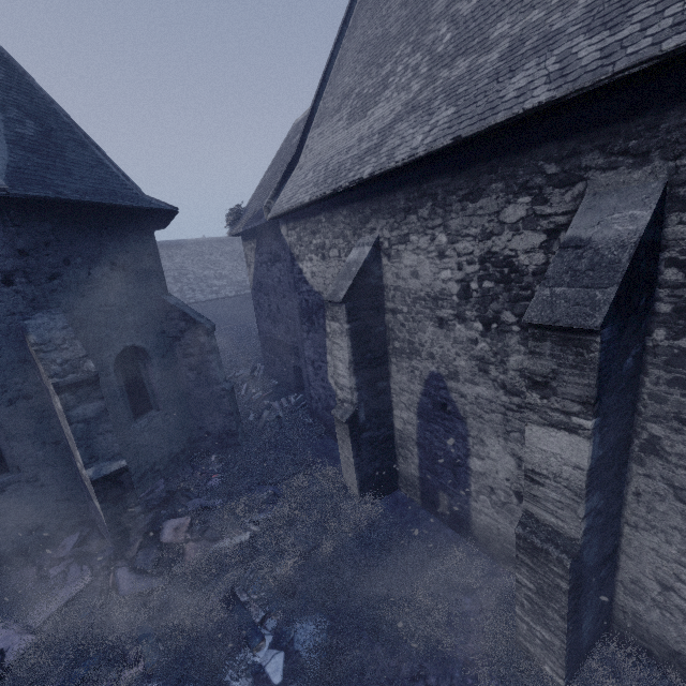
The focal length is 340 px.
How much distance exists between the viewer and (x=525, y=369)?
4820mm

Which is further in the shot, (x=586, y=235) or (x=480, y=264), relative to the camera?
(x=480, y=264)

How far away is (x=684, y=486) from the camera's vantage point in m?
3.62

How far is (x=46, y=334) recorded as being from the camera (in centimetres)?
636

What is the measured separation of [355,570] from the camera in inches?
234

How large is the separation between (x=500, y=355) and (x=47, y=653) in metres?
8.19

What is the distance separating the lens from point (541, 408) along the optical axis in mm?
3602

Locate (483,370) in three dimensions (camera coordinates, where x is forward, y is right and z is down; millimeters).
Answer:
(5418, 2226, 432)

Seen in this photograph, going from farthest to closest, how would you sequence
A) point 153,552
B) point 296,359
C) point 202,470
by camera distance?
1. point 296,359
2. point 202,470
3. point 153,552

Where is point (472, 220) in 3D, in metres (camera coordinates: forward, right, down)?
(4.99, 1.88, -1.78)

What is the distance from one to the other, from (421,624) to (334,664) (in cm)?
142

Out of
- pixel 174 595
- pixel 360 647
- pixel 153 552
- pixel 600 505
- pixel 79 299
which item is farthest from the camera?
pixel 79 299

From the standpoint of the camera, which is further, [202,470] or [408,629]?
[202,470]

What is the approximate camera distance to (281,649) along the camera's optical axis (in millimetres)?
5129

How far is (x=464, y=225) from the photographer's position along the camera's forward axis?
5.11 metres

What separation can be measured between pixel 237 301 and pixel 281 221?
26.2 meters

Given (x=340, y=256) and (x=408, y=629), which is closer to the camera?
(x=408, y=629)

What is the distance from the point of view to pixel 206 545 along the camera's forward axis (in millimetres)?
6961

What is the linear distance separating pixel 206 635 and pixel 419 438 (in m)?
4.86

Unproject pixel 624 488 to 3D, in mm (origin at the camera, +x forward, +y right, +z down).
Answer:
(4102, 3365, 1737)

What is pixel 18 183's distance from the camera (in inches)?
240

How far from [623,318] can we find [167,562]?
26.5 ft

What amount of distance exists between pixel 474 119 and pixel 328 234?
14.9 feet
